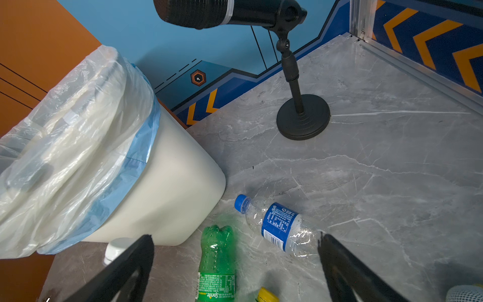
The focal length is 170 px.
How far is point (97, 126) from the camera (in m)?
0.158
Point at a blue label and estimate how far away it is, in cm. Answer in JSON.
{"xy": [279, 218], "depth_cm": 25.6}
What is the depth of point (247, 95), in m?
0.527
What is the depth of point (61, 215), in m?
0.174
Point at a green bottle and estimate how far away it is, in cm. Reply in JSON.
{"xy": [215, 283], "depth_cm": 25.4}
